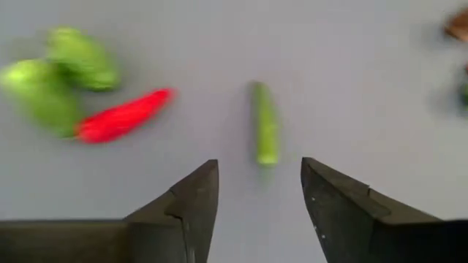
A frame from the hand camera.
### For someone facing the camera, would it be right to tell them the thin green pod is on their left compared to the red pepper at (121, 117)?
yes

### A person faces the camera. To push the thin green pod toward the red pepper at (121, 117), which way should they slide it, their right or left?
right

